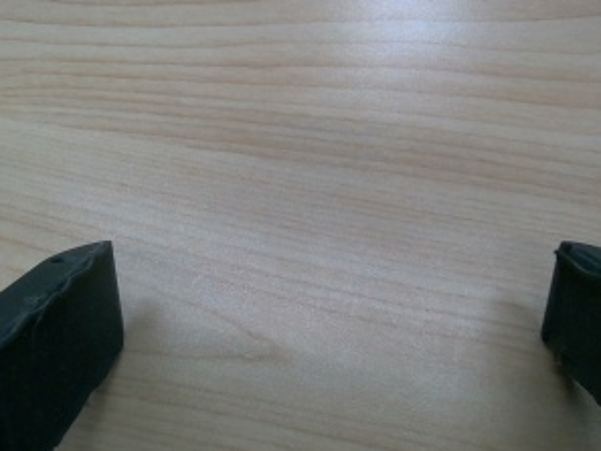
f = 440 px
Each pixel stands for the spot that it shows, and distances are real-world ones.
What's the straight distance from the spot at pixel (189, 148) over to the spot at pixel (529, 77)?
Around 10.4 cm.
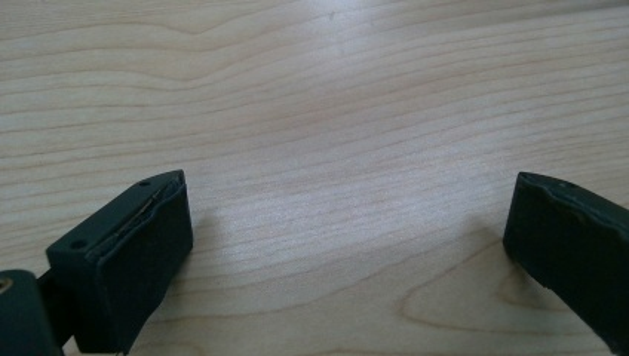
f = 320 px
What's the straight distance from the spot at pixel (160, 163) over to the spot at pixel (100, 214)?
Around 4.7 cm.
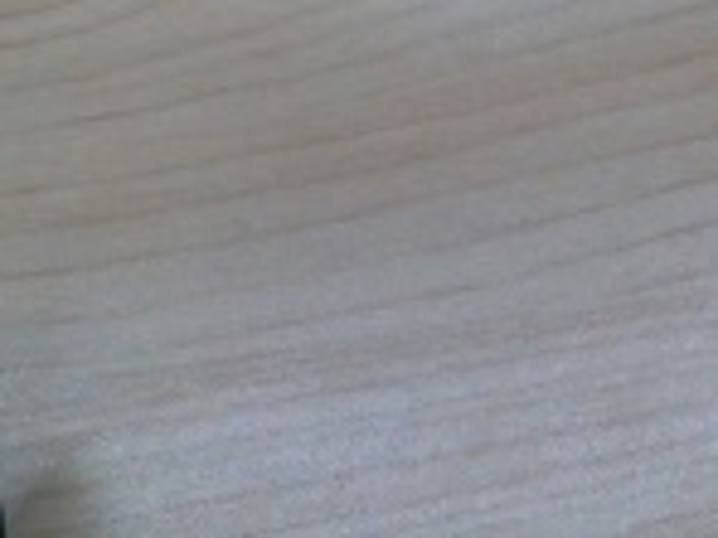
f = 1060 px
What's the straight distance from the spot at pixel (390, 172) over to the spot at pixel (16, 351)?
Around 4.3 cm.
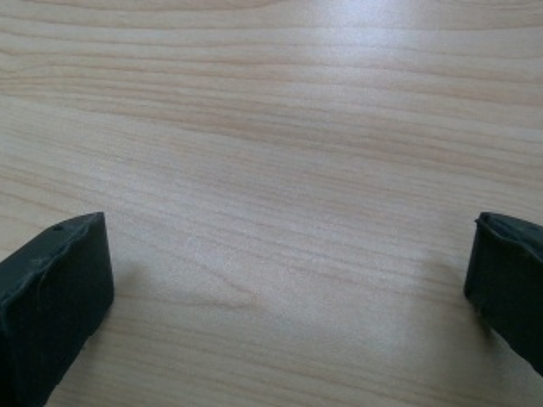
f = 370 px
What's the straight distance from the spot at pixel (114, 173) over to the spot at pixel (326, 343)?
Around 7.9 cm.
